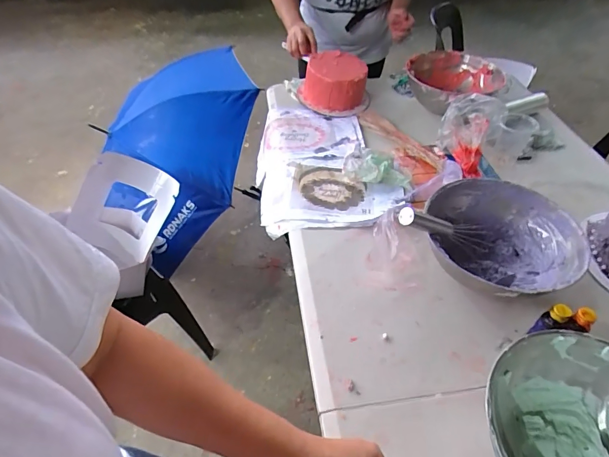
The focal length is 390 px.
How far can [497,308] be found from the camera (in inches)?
24.63

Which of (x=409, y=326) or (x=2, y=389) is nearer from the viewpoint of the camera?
(x=2, y=389)

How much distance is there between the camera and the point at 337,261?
0.67 meters

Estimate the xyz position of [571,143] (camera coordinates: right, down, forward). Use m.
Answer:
(0.659, -0.210, 0.950)

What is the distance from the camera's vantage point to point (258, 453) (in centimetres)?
34.1

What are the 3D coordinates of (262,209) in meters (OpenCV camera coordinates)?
(-0.085, -0.038, 0.785)

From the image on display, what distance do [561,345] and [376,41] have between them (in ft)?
3.69

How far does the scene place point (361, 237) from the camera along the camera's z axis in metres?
0.71

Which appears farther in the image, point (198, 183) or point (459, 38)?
point (459, 38)

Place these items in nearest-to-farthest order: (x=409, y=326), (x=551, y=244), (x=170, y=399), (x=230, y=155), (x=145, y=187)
(x=170, y=399) < (x=409, y=326) < (x=551, y=244) < (x=145, y=187) < (x=230, y=155)

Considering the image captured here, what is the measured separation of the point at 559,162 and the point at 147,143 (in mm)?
1141

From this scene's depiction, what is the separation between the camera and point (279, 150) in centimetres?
90.1

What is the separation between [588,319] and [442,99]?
0.61 meters

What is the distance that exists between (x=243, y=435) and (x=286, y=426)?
40 millimetres

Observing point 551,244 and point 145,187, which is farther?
point 145,187

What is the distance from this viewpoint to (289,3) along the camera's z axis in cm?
126.5

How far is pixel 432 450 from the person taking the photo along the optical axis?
0.49 m

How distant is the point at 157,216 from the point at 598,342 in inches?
38.68

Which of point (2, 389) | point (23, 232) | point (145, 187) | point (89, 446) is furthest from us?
point (145, 187)

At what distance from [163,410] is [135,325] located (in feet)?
0.25

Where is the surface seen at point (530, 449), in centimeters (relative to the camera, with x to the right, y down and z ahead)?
(27.7, 27.1, 47.2)

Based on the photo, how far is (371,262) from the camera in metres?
0.65

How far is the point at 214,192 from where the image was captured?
1150mm
